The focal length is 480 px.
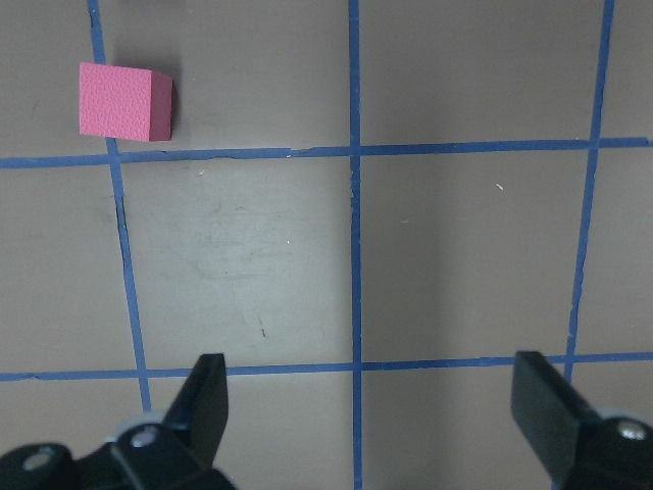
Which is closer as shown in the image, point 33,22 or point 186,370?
point 33,22

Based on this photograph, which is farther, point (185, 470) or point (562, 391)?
point (562, 391)

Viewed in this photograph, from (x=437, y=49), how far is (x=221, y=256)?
0.984 ft

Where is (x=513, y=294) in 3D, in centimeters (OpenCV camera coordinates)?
(19.6, 5.6, 52.3)

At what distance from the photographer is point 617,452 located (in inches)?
3.61

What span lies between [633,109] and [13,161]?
2.042ft

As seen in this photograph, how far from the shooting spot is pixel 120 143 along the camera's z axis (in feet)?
1.556

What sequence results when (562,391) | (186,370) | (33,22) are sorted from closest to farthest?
(562,391), (33,22), (186,370)

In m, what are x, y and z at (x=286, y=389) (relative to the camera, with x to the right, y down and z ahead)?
(-0.056, 0.167, 0.547)

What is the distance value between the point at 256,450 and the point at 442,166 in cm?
39.1

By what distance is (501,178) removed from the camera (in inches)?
19.30

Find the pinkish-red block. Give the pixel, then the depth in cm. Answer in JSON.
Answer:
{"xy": [124, 100], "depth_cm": 40.6}

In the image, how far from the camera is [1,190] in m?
0.483

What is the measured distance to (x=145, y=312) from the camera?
520 millimetres

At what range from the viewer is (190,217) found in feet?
1.624

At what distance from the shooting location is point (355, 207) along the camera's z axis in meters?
0.496

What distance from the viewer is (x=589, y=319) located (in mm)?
532

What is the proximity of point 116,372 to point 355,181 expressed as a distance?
0.343 metres
